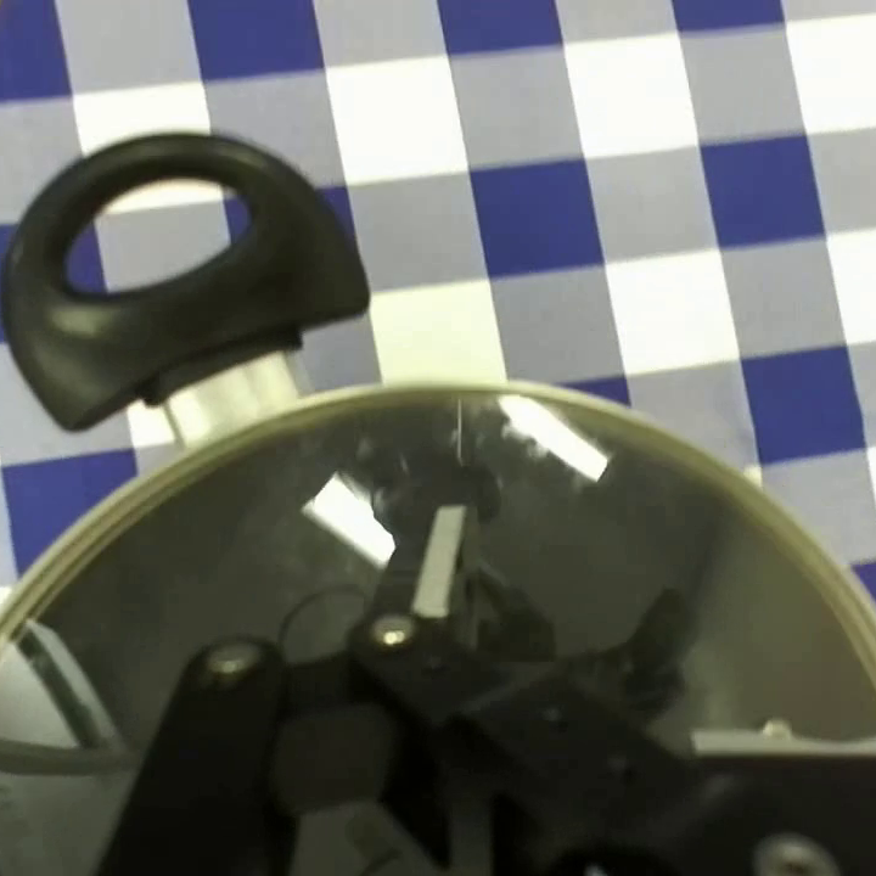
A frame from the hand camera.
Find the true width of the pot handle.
5.8 centimeters
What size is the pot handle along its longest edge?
8.2 centimeters
